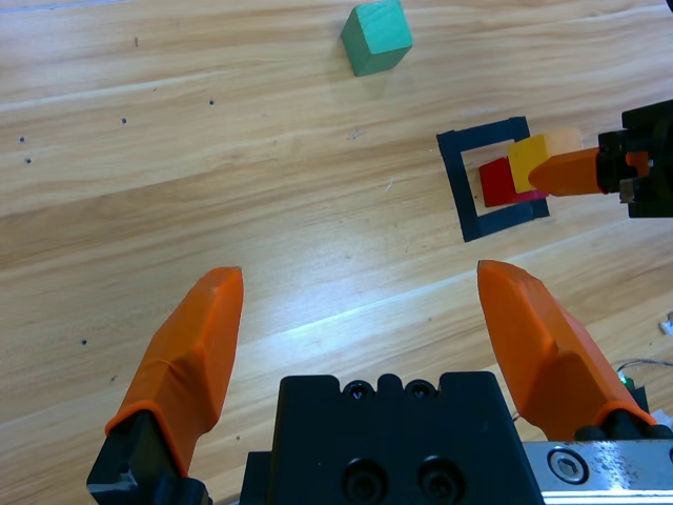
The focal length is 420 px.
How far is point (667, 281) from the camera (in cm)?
45.0
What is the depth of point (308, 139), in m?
0.35
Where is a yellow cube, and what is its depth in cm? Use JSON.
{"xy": [529, 153], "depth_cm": 32.5}
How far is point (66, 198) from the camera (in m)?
0.30
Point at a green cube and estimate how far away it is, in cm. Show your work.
Location: (376, 34)
Edge pixels: (345, 47), (408, 26)
Apparent span = √((408 - 345)² + (47 - 26)²) = 66 px
Physical span ≈ 5.5 cm
Depth = focal length · physical span / apparent span = 420 · 5.5 / 66 = 35.0 cm
